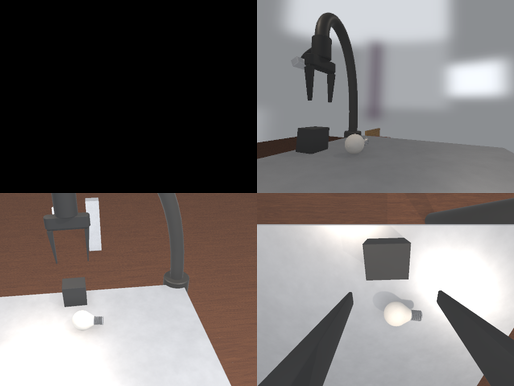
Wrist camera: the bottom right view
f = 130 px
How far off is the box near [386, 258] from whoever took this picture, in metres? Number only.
0.20
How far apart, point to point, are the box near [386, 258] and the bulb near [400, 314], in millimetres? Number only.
129
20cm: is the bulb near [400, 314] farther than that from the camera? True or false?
true
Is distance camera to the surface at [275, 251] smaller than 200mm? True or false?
false
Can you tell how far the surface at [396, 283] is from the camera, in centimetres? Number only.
29
